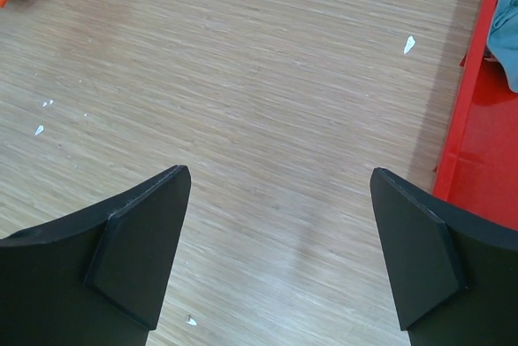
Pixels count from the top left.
**Give the pixel coordinates of the red plastic bin.**
(495, 150)

